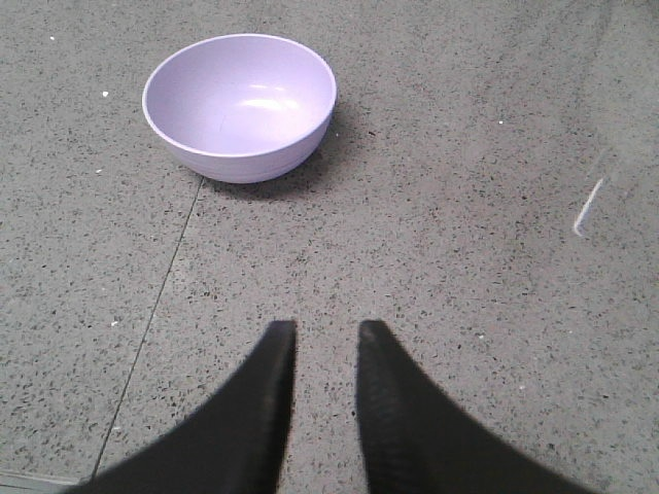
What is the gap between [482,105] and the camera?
1.434 feet

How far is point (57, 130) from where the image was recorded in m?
0.418

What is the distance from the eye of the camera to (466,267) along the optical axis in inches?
13.29

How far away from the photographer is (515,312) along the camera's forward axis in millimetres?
318

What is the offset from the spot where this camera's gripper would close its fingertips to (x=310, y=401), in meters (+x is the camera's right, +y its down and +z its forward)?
(-0.011, 0.065, 0.163)

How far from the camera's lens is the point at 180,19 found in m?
0.517

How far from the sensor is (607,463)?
0.869 feet

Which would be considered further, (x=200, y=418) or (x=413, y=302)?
(x=413, y=302)

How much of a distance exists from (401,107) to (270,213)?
0.156 metres

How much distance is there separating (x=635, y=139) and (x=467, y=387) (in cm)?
26.3

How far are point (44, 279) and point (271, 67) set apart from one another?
8.77 inches

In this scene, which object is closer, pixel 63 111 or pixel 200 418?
pixel 200 418

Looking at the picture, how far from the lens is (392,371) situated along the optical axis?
0.317 feet

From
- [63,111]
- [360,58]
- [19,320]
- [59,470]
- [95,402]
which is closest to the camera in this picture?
[59,470]

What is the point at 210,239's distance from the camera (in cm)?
35.1

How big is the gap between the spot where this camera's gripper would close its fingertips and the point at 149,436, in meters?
0.197

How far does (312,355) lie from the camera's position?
0.986ft

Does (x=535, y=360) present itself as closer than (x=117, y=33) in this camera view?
Yes

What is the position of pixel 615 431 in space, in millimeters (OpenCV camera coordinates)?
(152, 107, 275)

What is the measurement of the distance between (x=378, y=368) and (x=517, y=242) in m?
0.274

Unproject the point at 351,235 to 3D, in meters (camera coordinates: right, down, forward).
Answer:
(0.015, 0.003, 0.354)

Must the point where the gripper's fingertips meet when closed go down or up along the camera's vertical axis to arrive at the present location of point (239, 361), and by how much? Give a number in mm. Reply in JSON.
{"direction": "down", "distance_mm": 47}

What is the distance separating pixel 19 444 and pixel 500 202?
333 millimetres

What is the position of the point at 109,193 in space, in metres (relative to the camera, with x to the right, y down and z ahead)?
(-0.161, -0.027, 0.376)

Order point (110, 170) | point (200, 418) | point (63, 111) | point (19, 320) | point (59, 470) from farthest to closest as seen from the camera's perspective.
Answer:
point (63, 111)
point (110, 170)
point (19, 320)
point (59, 470)
point (200, 418)

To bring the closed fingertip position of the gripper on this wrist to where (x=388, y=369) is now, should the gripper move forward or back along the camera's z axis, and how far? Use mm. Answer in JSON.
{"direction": "back", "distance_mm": 22}

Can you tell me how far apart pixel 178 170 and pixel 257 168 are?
3.47 inches
